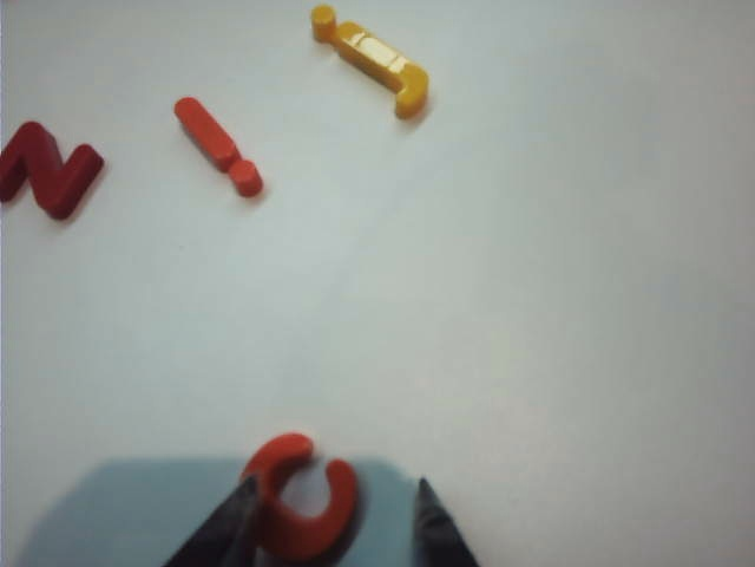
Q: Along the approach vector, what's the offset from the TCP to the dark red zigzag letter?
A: 6.9 cm
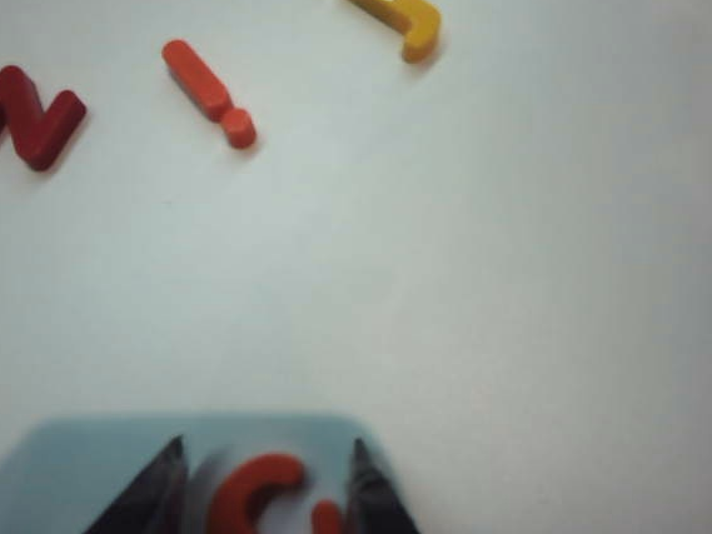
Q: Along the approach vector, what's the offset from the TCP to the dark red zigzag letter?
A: 6.7 cm
